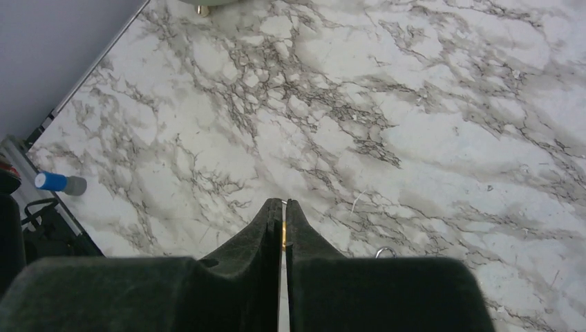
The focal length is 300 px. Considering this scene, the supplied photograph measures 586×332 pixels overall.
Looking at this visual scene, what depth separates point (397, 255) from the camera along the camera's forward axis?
14.21 inches

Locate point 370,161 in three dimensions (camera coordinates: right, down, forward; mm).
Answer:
(99, -8, 394)

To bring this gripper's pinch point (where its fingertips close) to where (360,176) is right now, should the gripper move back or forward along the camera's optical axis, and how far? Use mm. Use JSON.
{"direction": "forward", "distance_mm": 244}

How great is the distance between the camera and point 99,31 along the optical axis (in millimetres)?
585

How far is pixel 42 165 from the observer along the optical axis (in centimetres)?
54.2

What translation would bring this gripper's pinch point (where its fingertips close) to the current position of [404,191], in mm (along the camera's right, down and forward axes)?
(143, 11, 226)

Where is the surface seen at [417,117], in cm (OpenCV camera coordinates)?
(16.0, -6.5, 39.1)

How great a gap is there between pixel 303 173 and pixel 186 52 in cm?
30.2

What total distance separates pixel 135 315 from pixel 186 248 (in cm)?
43.7

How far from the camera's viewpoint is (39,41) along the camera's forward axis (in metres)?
0.524

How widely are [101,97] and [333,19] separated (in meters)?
0.430

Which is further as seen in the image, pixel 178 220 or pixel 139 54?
pixel 139 54

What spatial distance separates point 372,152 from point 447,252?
0.148 meters

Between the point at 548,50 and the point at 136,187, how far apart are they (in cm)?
60.7

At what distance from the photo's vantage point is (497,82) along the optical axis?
0.376 meters

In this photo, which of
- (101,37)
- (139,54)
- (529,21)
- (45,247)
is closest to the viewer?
(529,21)

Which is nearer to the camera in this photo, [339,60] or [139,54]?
[339,60]

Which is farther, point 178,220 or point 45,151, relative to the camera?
point 45,151

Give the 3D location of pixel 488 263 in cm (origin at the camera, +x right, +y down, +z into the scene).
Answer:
(21.9, 10.8, 33.5)

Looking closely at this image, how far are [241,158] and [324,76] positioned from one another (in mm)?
171

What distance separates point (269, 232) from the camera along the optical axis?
0.332 ft

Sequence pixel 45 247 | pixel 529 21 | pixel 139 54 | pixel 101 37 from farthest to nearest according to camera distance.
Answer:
pixel 101 37, pixel 139 54, pixel 45 247, pixel 529 21

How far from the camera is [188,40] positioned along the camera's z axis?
519 millimetres

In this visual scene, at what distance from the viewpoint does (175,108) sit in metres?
0.493

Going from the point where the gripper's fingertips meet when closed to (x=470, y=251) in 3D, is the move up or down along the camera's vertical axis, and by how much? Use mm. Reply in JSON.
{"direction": "down", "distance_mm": 77}

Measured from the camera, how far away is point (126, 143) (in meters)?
0.503

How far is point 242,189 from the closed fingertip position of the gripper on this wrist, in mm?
290
